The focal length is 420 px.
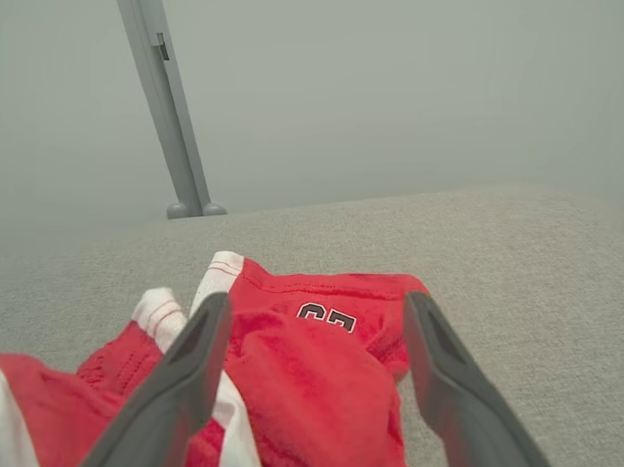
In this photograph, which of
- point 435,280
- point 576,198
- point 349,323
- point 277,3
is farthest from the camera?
point 277,3

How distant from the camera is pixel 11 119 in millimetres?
654

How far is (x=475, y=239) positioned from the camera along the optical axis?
346 millimetres

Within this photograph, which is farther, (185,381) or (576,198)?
(576,198)

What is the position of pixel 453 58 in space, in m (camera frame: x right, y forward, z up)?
(0.201, 0.625, 0.249)

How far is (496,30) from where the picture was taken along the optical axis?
607 millimetres

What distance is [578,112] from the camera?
0.670 metres

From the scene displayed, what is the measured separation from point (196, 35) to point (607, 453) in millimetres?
629

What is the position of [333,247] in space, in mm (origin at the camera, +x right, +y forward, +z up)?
(17, 347, -12)

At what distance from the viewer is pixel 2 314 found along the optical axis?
29.9cm

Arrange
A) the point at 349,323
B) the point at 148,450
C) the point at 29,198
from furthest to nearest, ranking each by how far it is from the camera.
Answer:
the point at 29,198 → the point at 349,323 → the point at 148,450

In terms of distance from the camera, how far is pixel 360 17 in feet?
1.951

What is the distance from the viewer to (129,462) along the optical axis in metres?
0.060

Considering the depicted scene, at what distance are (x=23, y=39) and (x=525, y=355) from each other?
72.5 centimetres

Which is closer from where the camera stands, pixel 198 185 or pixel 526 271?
pixel 526 271

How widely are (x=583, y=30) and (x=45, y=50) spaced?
2.486 feet

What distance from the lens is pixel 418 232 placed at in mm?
364

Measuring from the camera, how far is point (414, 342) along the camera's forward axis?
9.4cm

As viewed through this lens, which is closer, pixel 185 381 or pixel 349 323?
pixel 185 381

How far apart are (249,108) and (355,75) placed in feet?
0.536

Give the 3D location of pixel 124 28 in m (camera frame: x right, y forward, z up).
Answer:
(-0.261, 0.604, 0.283)

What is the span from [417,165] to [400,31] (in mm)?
204

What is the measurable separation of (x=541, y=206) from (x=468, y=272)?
149 millimetres
